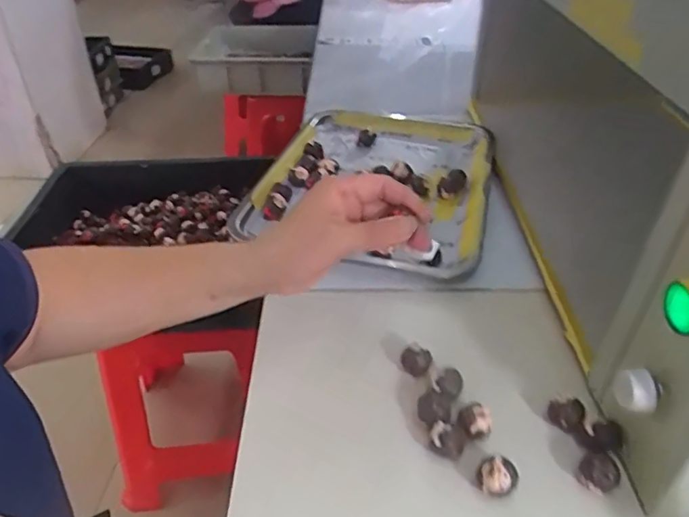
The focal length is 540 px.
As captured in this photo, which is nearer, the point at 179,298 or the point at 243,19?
the point at 179,298

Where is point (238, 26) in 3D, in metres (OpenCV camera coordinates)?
(-0.429, -0.940, 2.187)

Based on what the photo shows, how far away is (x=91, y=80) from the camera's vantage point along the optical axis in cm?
250.0

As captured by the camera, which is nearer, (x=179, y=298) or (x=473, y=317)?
(x=179, y=298)

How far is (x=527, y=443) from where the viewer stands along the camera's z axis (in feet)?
1.279

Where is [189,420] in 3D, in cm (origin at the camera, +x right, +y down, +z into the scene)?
(-39.9, 41.8, 139.3)

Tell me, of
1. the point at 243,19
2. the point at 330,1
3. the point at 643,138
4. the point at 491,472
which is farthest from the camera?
the point at 243,19

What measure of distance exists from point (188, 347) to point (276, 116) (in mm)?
1237

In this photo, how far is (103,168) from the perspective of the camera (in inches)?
45.48

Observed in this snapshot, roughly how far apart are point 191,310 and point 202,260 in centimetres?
3.8

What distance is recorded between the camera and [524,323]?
48.2 centimetres

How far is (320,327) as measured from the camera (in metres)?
0.471

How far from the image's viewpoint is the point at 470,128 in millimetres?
759

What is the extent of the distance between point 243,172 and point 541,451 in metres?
0.896

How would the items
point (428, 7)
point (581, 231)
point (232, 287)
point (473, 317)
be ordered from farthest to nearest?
point (428, 7), point (581, 231), point (473, 317), point (232, 287)

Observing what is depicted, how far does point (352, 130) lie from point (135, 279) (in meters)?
0.467

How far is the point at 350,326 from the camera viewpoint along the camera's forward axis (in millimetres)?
476

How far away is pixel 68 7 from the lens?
2.300m

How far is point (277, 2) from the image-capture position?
7.137 feet

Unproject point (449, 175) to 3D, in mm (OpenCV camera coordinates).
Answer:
(126, -100, 649)

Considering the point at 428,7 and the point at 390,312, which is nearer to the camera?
the point at 390,312

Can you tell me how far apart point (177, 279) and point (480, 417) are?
0.768 feet

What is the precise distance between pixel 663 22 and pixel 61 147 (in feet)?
7.573
